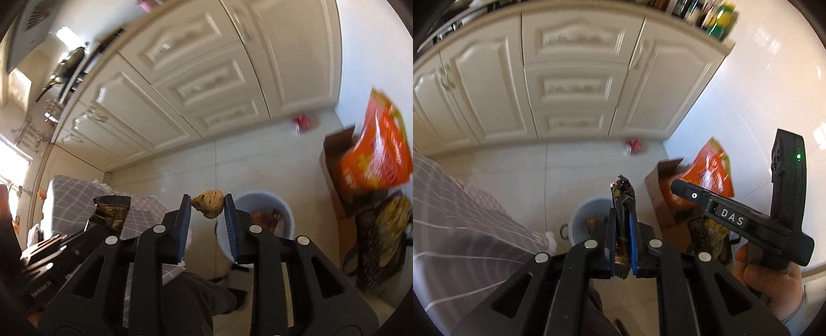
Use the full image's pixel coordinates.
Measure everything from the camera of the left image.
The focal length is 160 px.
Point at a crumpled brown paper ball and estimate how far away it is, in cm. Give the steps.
Position in the image: (208, 203)
Endpoints: (200, 192), (221, 212)
Apparent size = sqrt((221 - 200)**2 + (212 - 192)**2) = 29 px
True size ~ 2.2 cm
Distance = focal length * true size / apparent size = 160 * 2.2 / 29 = 12.1 cm
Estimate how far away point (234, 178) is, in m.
0.832
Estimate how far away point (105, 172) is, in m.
1.449
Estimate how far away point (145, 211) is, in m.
0.479
